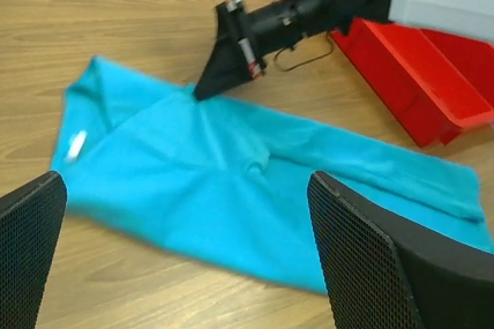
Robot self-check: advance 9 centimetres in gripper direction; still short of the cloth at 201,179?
Yes.
